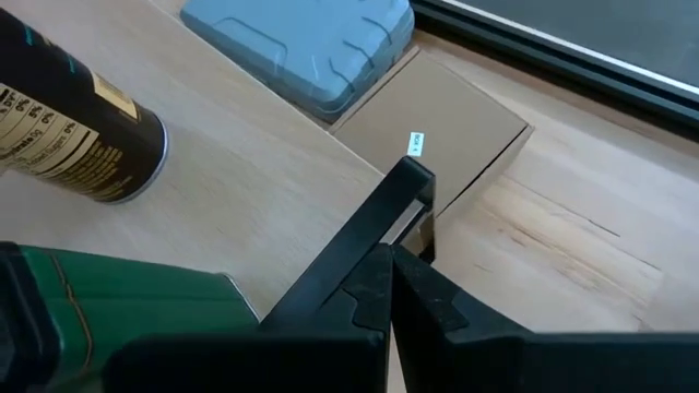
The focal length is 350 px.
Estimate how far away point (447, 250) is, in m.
0.269
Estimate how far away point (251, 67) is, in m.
0.309
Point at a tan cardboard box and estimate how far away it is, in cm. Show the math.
Location: (450, 130)
Endpoints: (375, 84), (493, 179)
Span in the image = √((493 - 375)² + (179 - 84)²) = 151 px
Physical span ≈ 10.9 cm
Depth = focal length × physical span / span in the image = 350 × 10.9 / 151 = 25.3 cm
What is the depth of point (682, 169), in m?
0.253
